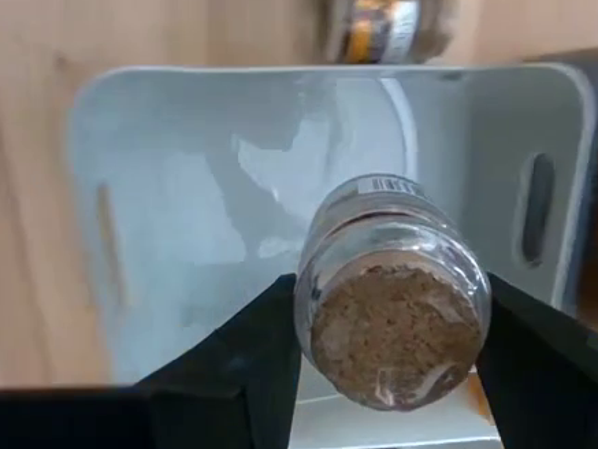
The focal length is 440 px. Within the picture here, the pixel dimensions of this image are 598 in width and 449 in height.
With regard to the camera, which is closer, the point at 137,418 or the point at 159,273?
the point at 137,418

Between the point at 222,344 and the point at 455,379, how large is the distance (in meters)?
0.046

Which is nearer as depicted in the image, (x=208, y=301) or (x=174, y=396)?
(x=174, y=396)

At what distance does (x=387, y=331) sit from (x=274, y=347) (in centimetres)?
2.3

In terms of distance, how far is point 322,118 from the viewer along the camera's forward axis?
23.8 cm

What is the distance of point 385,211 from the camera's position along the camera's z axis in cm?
9.6

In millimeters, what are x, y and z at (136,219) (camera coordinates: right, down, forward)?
(-85, -3, 241)

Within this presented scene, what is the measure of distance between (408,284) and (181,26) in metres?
0.190

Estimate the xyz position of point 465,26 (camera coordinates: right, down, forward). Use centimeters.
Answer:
(9.1, -10.8, 23.4)

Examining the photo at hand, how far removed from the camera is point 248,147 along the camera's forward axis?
0.779 ft

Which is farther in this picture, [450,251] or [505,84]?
[505,84]

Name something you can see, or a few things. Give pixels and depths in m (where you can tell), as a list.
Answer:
- white bin (173, 155): 0.233 m
- glass spice jar (393, 310)

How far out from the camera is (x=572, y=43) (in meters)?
0.244

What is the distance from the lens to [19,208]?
0.235 meters

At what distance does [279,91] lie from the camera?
230 mm

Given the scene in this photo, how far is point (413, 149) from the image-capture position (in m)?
0.250

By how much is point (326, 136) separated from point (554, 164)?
115mm

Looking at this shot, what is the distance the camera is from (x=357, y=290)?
0.082m
